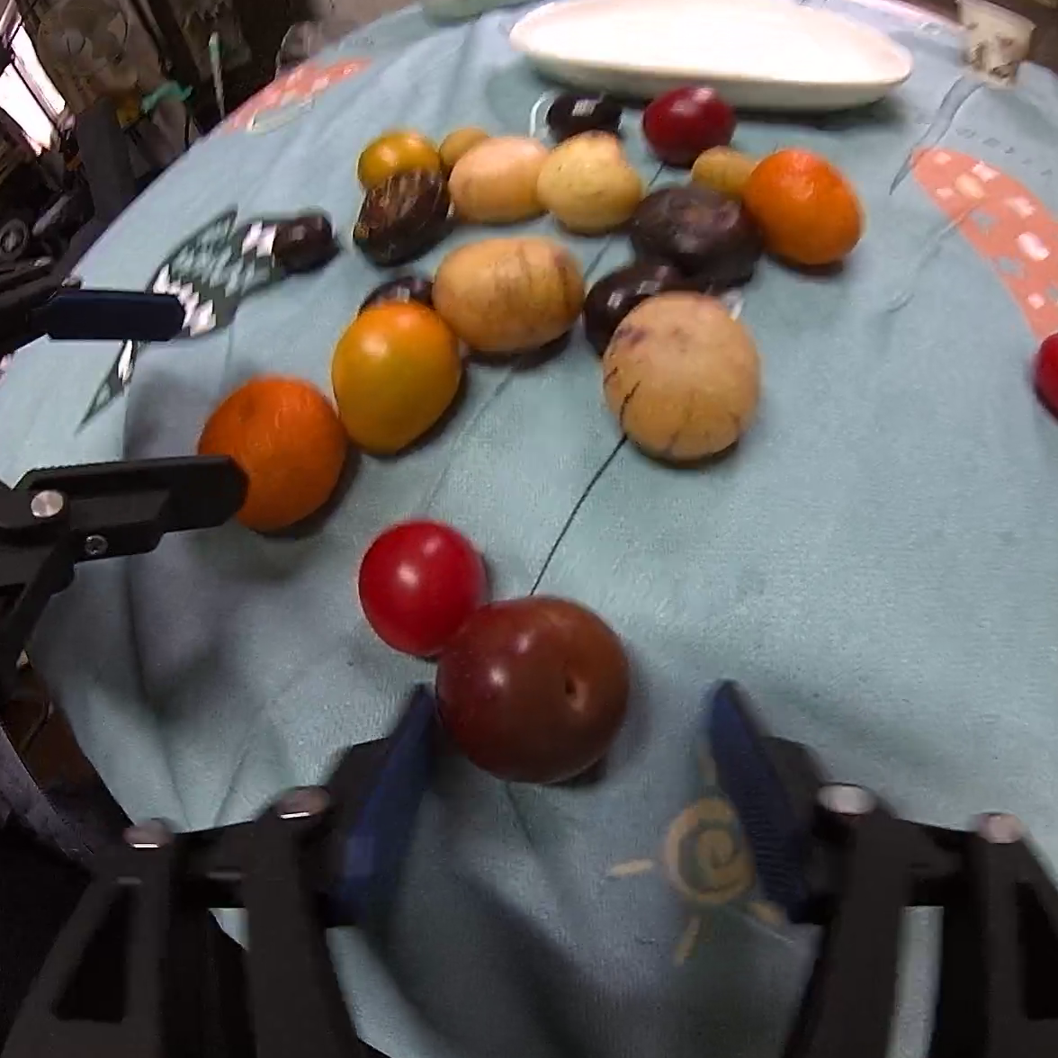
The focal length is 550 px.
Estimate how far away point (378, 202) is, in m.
0.179
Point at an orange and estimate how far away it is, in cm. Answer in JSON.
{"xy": [275, 425], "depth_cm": 13.0}
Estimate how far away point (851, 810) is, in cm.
7.0
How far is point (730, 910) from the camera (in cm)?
10.1
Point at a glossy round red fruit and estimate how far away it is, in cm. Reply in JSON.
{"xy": [420, 576], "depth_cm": 11.8}
